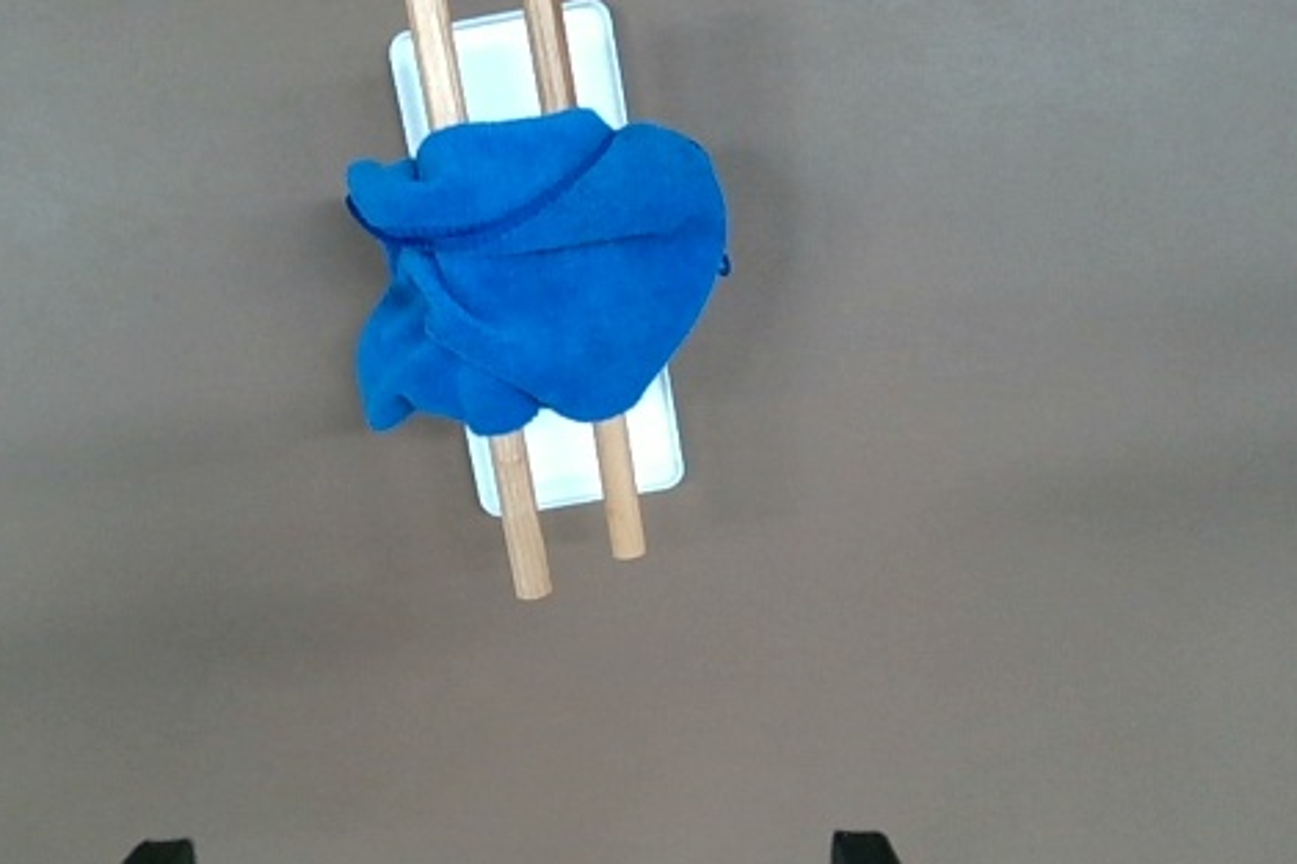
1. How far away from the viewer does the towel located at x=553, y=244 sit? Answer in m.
0.393
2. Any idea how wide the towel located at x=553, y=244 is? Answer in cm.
14.7
